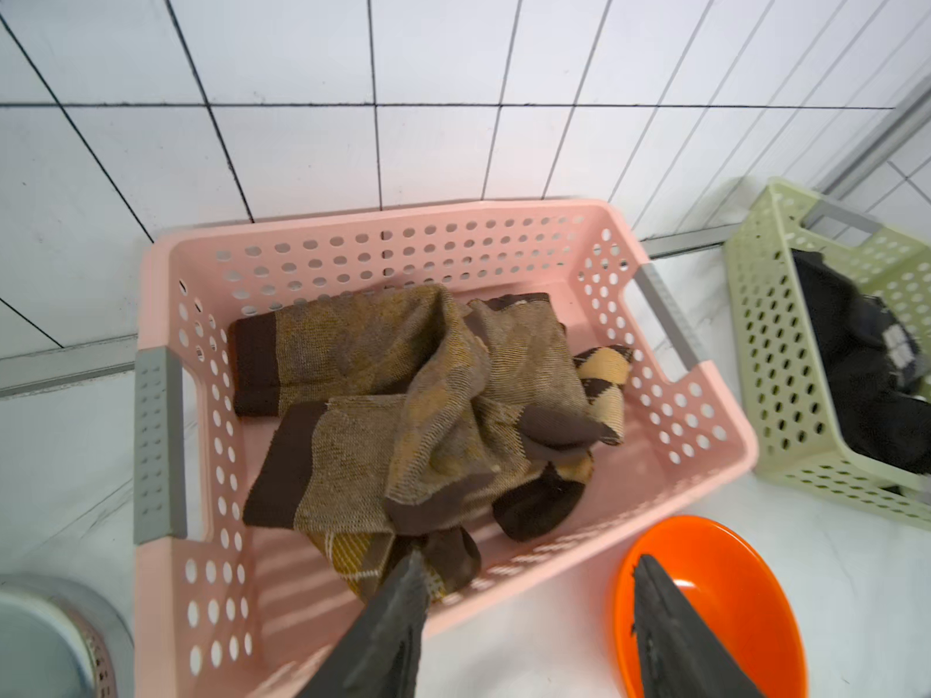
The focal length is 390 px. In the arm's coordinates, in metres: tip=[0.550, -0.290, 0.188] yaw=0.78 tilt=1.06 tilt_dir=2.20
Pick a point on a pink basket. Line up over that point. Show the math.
Pink basket: pixel (245, 606)
Where the gripper would land: (458, 591)
Offset right in the image ≈ -0.094 m
Offset up in the image ≈ -0.005 m
Image right, in the arm's axes = (cos(yaw), sin(yaw)) = (cos(0.78), sin(0.78)) = (0.711, 0.703)
Image up, in the arm's axes = (-sin(yaw), cos(yaw)) = (-0.703, 0.711)
Move = offset right × image right + offset up × image up = -0.094 × (0.711, 0.703) + (-0.005) × (-0.703, 0.711) = (-0.063, -0.070) m
Goal = tip + move = (0.550, -0.290) + (-0.063, -0.070) = (0.487, -0.360) m
Distance to move = √((-0.063)² + (-0.070)²) = 0.094 m
Lined up before the move (within 0.02 m)? 0.094 ≥ 0.02, so no
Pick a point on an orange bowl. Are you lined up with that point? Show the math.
Orange bowl: pixel (722, 575)
Where the gripper would land: (458, 591)
Offset right in the image ≈ 0.165 m
Offset up in the image ≈ 0.011 m
Image right, in the arm's axes = (cos(yaw), sin(yaw)) = (cos(0.78), sin(0.78)) = (0.711, 0.703)
Image up, in the arm's axes = (-sin(yaw), cos(yaw)) = (-0.703, 0.711)
Move = offset right × image right + offset up × image up = 0.165 × (0.711, 0.703) + 0.011 × (-0.703, 0.711) = (0.110, 0.124) m
Goal = tip + move = (0.550, -0.290) + (0.110, 0.124) = (0.660, -0.166) m
Distance to move = √(0.110² + 0.124²) = 0.166 m
Lined up (within 0.02 m)? 0.166 ≥ 0.02, so no
